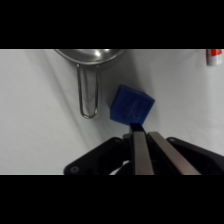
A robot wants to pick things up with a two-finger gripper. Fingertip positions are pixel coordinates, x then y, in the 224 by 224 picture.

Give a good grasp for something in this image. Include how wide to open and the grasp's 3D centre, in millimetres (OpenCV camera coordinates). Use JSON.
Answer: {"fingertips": [[76, 90], [104, 90]], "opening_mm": 52, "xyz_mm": [-40, -43, 222]}

